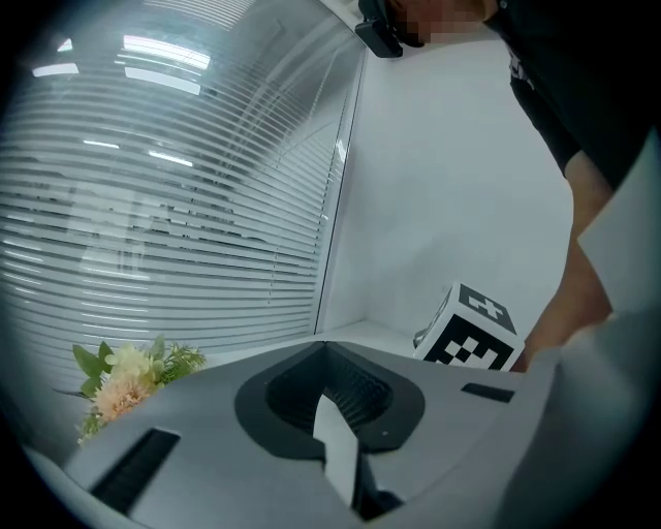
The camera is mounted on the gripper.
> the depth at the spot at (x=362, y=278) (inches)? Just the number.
25.0
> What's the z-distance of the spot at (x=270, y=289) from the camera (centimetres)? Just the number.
38.3
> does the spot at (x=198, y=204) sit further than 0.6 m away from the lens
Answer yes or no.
No
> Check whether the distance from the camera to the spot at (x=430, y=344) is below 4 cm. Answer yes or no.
No
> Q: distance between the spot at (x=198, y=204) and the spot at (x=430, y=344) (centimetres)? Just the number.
40.0
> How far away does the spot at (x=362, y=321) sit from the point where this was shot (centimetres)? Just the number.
64.6
